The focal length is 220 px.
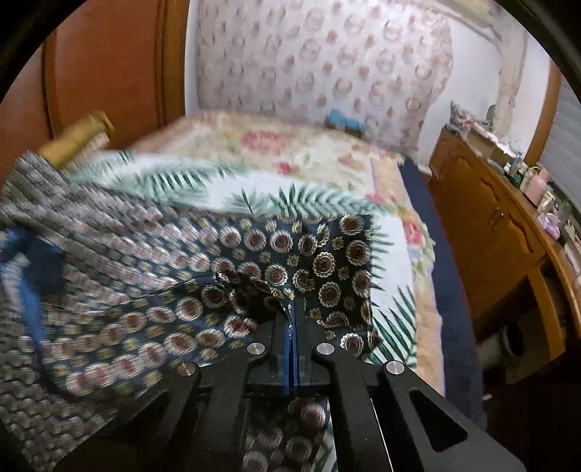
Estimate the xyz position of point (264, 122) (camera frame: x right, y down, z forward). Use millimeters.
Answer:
(-136, -814, 1301)

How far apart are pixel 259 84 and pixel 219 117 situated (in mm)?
755

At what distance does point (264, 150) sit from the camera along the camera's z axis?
39.92 inches

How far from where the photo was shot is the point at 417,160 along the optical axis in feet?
5.666

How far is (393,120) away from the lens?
1.565 meters

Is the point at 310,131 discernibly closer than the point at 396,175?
No

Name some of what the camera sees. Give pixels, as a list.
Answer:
- palm-leaf sheet (395, 313)
- wooden dresser (501, 232)

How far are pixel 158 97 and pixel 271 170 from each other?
89.6 centimetres

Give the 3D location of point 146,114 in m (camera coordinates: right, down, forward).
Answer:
(-0.786, -0.770, 0.952)

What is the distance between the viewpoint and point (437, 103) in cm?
132.9

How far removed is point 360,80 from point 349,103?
0.236m

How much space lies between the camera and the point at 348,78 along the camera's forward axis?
1453 mm

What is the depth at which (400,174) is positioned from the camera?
1068 mm

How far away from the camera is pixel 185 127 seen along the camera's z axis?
1088 millimetres

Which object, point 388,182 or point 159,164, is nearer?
point 159,164

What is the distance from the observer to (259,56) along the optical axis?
4.736ft

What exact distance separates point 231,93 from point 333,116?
38.00 inches
